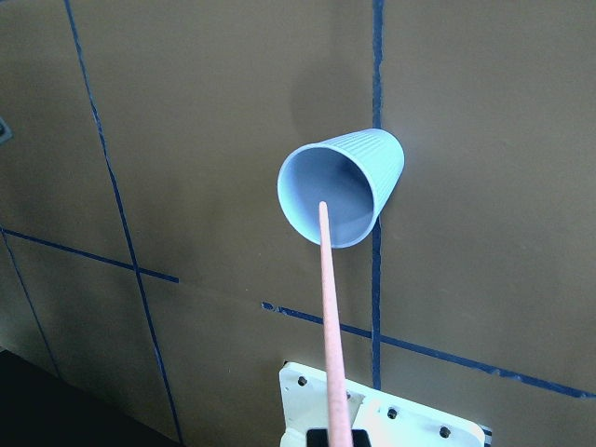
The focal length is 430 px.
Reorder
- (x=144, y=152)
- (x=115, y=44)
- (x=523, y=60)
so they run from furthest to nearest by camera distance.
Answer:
(x=144, y=152) → (x=115, y=44) → (x=523, y=60)

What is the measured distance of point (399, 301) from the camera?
449 millimetres

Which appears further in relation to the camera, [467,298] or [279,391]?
[279,391]

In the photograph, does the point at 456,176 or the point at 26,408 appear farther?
the point at 26,408

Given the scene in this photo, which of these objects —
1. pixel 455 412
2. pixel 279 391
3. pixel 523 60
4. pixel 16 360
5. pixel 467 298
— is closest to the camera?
pixel 523 60

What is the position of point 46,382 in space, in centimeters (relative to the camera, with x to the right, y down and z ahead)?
(-57.3, 36.3, 97.2)

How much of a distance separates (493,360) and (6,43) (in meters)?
0.742

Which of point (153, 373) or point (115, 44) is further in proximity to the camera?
point (153, 373)

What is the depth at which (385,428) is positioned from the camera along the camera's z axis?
1.630 feet

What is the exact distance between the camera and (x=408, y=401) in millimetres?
497

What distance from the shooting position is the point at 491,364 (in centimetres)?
42.5

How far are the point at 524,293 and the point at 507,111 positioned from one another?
161mm

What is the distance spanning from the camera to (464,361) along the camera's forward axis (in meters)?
0.437

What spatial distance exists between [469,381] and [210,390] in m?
0.426

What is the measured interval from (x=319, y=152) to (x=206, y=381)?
503 millimetres

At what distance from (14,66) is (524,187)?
68.2 cm

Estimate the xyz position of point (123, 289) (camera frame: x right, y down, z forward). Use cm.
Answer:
(-29.0, 11.1, 71.0)

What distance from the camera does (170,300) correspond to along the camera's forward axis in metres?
0.658

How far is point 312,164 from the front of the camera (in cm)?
35.3

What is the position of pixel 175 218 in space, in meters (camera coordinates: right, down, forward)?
(-0.165, -0.005, 0.575)

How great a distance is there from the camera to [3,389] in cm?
95.8

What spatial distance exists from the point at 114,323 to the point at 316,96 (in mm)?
588

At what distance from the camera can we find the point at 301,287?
0.511 m
